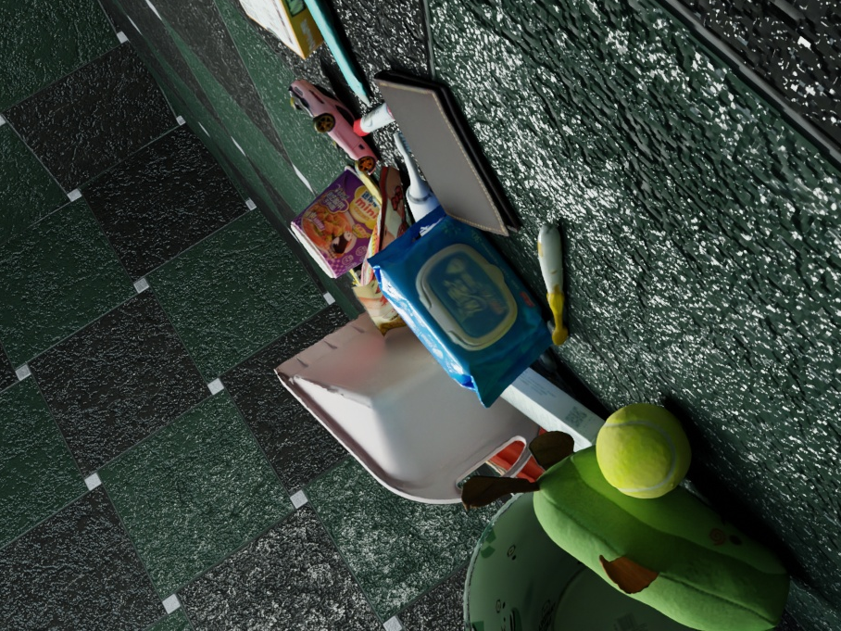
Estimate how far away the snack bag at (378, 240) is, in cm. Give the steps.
Edge pixels: (382, 167), (379, 330)
Physical size ~ 16.7 cm
Size in pixels = sqrt((382 - 379)**2 + (330 - 167)**2) = 163 px
Focal length ~ 850 px
Depth = focal length * physical size / size in pixels = 850 * 16.7 / 163 = 87.1 cm
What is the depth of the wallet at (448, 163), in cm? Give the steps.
Edge pixels: (404, 73), (493, 233)
Physical size ~ 13.0 cm
Size in pixels = sqrt((493 - 404)**2 + (233 - 73)**2) = 183 px
Depth = focal length * physical size / size in pixels = 850 * 13.0 / 183 = 60.4 cm
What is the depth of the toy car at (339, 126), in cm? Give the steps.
Edge pixels: (291, 82), (377, 161)
Physical size ~ 11.1 cm
Size in pixels = sqrt((377 - 291)**2 + (161 - 82)**2) = 117 px
Depth = focal length * physical size / size in pixels = 850 * 11.1 / 117 = 80.6 cm
